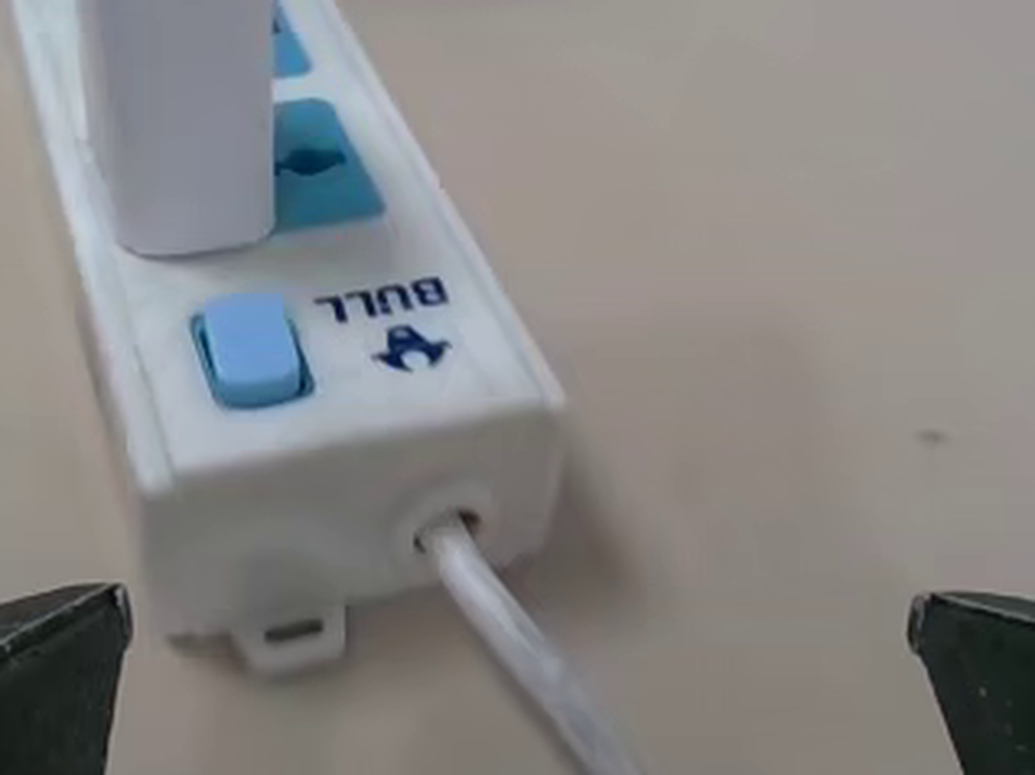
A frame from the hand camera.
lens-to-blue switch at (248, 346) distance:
7 in
